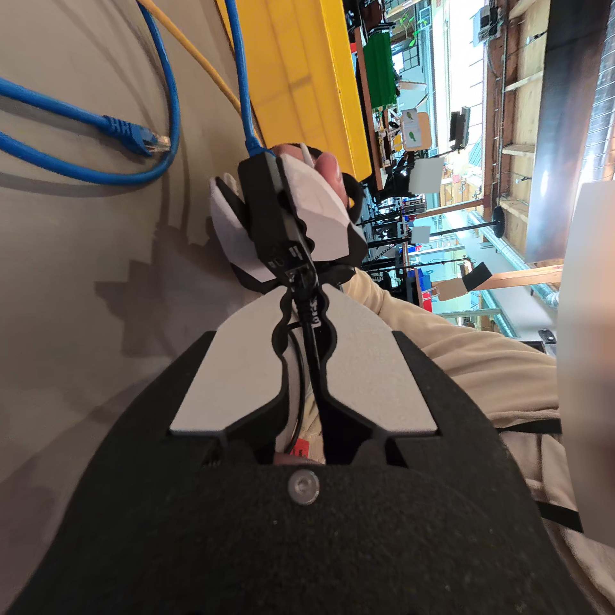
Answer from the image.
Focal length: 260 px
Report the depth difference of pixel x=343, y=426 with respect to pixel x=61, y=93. roughly -6.2 cm
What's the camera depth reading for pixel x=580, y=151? roughly 308.5 cm
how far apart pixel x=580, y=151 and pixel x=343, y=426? roughly 482.4 cm
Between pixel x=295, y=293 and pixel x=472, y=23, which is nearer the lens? pixel x=295, y=293
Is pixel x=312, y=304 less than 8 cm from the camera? no
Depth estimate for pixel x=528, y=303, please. roughly 434.2 cm
